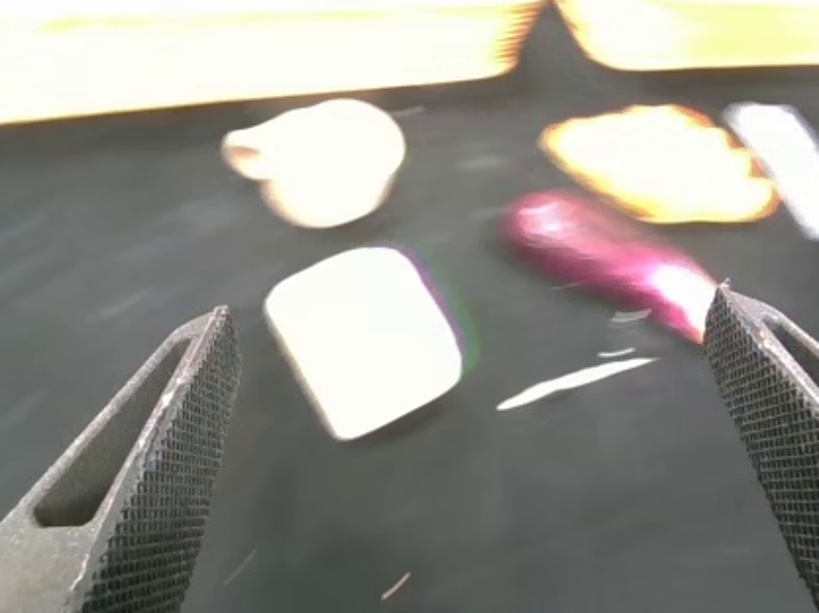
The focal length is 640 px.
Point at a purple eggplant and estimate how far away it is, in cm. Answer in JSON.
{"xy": [592, 248], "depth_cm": 35.9}
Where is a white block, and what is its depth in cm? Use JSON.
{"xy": [356, 317], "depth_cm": 30.7}
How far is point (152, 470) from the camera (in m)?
0.083
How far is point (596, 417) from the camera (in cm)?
34.7
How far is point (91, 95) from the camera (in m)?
0.331
